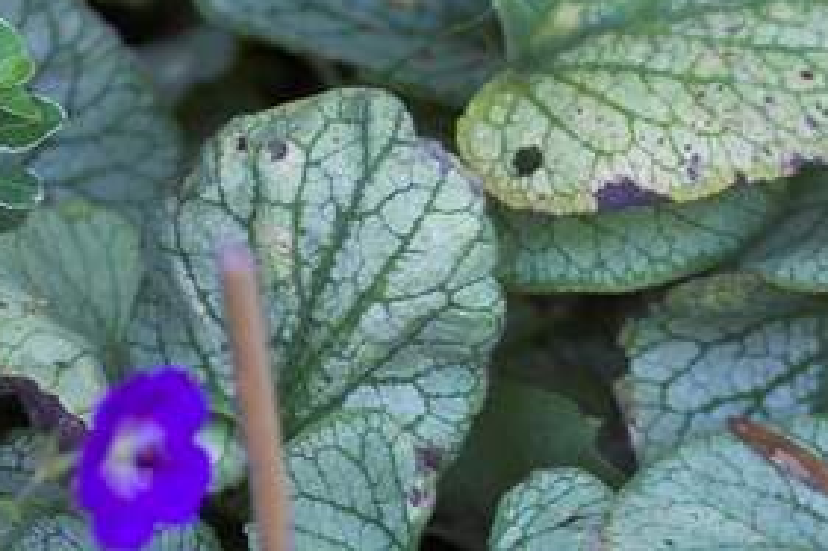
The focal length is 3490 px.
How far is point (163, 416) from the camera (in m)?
0.72
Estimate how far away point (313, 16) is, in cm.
96.7
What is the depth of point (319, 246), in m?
0.85
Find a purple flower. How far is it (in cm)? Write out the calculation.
Pixel: (145, 458)
Edges: (116, 549), (172, 366)
Apparent span = sqrt((172 - 116)^2 + (549 - 366)^2) = 191 px
True span: about 4.0 cm
Depth = focal length * true span / apparent span = 3490 * 4.0 / 191 = 73.1 cm
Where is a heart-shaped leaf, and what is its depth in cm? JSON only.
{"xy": [679, 27], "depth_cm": 89.4}
